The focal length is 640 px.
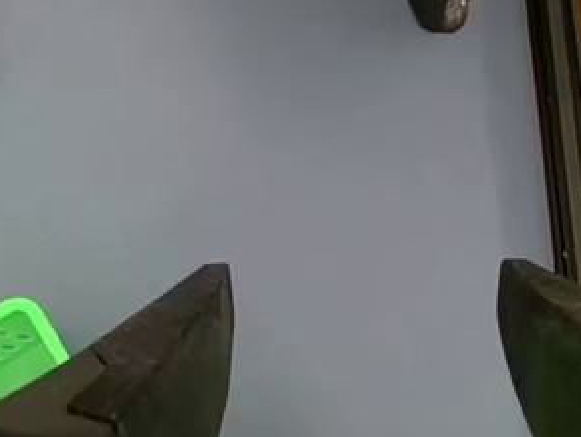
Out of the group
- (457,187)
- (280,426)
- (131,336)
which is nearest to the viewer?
(131,336)

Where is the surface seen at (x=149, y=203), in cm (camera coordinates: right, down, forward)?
(-6.3, -0.7, 29.1)

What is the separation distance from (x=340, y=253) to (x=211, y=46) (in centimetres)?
11.4

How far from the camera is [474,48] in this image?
0.319m

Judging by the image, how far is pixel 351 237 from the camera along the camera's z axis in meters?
0.300

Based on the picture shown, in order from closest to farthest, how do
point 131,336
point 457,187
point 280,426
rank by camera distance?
1. point 131,336
2. point 280,426
3. point 457,187

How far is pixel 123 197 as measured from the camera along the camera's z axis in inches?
11.40

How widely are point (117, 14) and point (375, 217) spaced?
0.153m

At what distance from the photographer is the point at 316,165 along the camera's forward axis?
0.302 metres

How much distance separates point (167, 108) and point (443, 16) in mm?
135

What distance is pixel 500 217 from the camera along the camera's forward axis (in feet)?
1.014

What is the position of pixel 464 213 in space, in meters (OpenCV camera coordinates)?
(0.083, -0.003, 0.307)

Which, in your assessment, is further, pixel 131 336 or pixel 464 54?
pixel 464 54

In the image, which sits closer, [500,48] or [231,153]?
[231,153]

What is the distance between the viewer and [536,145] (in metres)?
0.316

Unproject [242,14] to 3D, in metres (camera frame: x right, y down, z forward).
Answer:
(-0.023, -0.097, 0.307)

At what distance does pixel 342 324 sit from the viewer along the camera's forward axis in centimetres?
29.4

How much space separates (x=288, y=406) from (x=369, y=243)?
0.081 m

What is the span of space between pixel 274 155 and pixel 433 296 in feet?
0.321

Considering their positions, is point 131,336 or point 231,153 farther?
point 231,153

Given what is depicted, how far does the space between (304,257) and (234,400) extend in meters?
0.069

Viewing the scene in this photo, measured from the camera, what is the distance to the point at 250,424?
0.284 metres

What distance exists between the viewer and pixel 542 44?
318 millimetres
